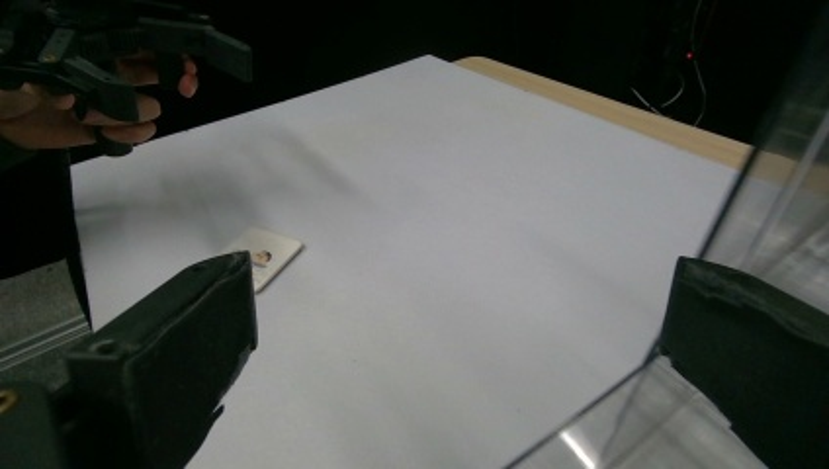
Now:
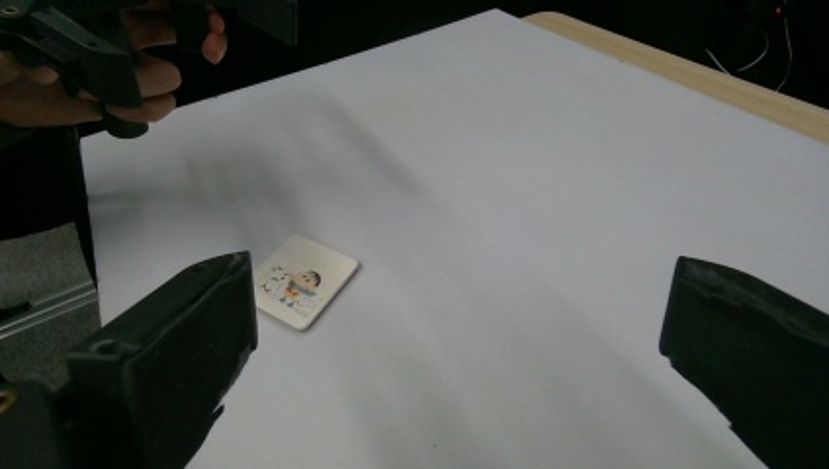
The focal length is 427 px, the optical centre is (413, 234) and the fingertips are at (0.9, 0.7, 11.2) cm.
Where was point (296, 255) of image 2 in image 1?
[252, 241]
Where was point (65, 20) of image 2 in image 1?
[87, 64]
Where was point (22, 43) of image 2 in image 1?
[55, 80]
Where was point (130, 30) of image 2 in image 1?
[121, 73]
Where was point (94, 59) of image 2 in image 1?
[108, 89]
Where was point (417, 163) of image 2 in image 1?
[356, 174]
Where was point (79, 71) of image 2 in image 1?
[95, 97]
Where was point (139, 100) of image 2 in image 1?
[137, 119]
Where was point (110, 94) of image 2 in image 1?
[118, 113]
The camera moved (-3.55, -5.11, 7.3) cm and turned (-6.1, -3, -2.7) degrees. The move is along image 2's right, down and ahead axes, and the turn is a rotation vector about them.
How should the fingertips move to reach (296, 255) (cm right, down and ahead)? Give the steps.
In image 1: (252, 241)
Lens distortion: small
Without the rotation = (252, 241) rotated by (6.1, 3, 2.7) degrees = (277, 189)
Shift in y = 189 - 255 = -66 px
Pixels from centre = 189 - 234 = -45 px
Depth = (focal length * move down - pixels from centre * move ahead) / shift = (427 * (-5.11) - (-45) * 7.3) / (-66) = (-2181.97 - (-328.5)) / (-66) = -1853.47 / (-66) = 28.1 cm
Right of the camera = (x - centre x) * depth / focal length = (296 - 413) * 28.1 / 427 = -7.7 cm
Down from the camera = (y - centre y) * depth / focal length = (255 - 234) * 28.1 / 427 = 1.4 cm
Offset = (right, down, depth) - fingertips = (-7.7, 1.4, 28.1) - (0.9, 0.7, 11.2) = (-8.6, 0.7, 16.9) cm
Between the fingers? no
